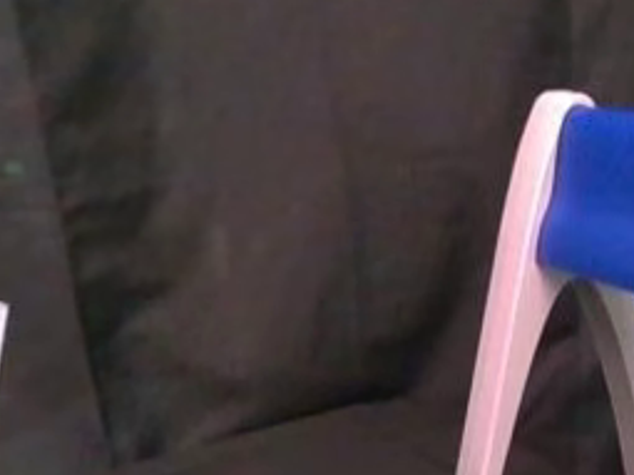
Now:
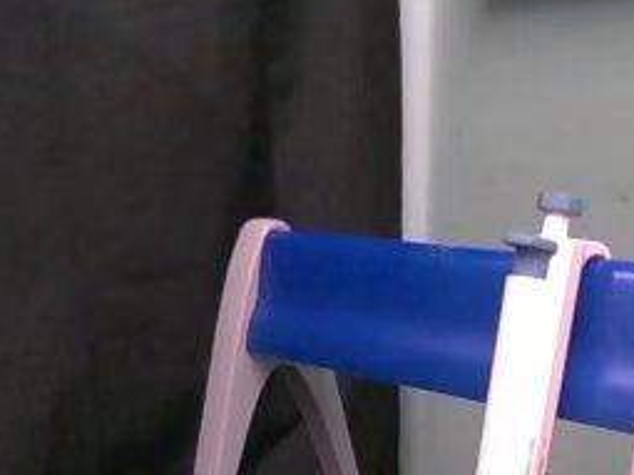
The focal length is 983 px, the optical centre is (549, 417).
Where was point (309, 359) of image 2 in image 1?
[616, 279]
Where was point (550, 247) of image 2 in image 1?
out of view
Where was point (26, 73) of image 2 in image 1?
out of view
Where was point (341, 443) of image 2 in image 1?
out of view
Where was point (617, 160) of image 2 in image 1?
out of view
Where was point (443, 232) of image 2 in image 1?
out of view
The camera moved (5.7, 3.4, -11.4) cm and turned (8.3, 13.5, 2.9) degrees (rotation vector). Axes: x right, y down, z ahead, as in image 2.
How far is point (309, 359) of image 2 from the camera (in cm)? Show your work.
Match in image 1: (616, 279)
Lens distortion: small
Corrected for the turn = (616, 279) rotated by (-8.3, -13.5, -2.9) degrees = (379, 425)
Parallax in x = 379 − 309 = 70 px
Pixels from centre = 379 − 549 = -170 px
Depth = (focal length × move right − pixels from centre × move ahead) ÷ parallax = (983 × 5.7 − (-170) × (-11.4)) ÷ 70 = (5603.1 − 1938) ÷ 70 = 3665.1 ÷ 70 = 52.4 cm
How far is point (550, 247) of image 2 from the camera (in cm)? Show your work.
Match in image 1: out of view, so can't triangulate
Depth ≈ 38.6 cm
